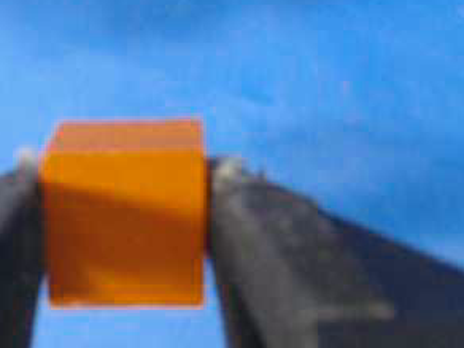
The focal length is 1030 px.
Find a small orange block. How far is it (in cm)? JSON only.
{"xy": [124, 212], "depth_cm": 15.3}
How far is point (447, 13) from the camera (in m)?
0.221
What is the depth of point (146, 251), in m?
0.155
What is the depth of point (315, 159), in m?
0.229
